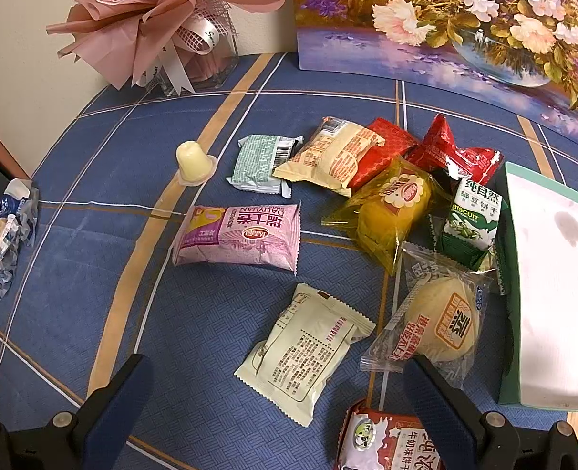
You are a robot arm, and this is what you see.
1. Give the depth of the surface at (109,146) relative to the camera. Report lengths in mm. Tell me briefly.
Close to 385 mm.
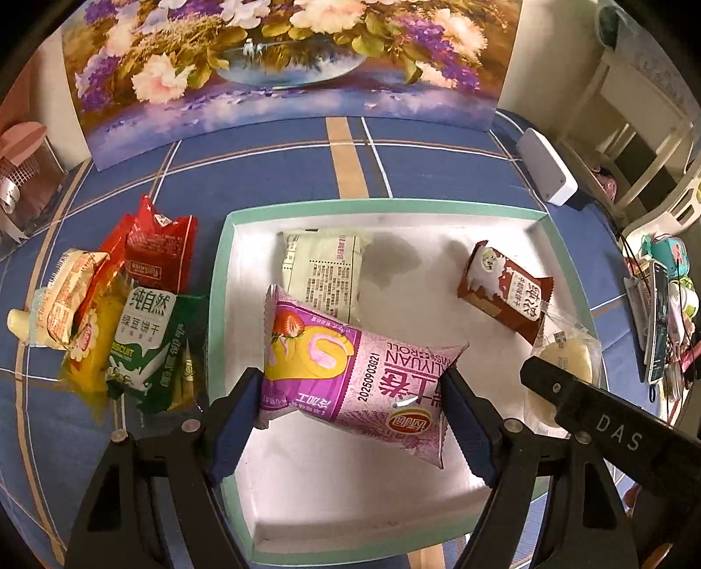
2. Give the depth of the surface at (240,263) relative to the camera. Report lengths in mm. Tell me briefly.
Close to 188 mm.
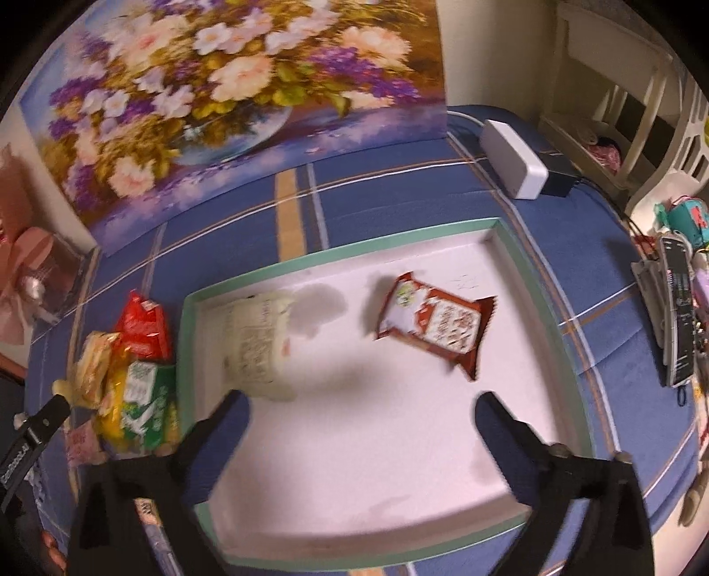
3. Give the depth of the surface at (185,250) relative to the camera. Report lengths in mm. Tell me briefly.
Close to 285 mm.
